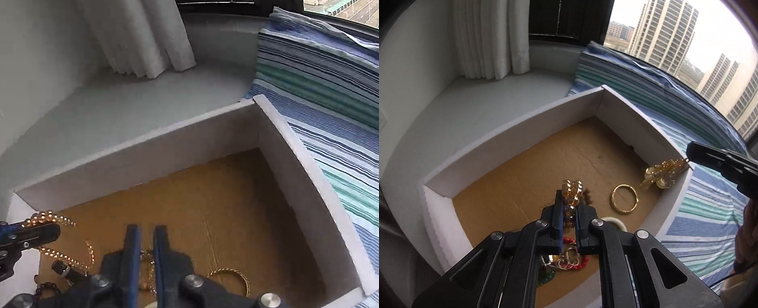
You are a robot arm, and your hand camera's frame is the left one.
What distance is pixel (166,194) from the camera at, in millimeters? Around 415 mm.
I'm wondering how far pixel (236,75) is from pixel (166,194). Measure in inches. Around 14.7 in.
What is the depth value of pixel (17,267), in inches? Around 12.2 in.
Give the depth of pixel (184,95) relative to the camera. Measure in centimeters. Around 61.4 cm.
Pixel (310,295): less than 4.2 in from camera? No.
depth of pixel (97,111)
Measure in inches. Around 26.7 in.
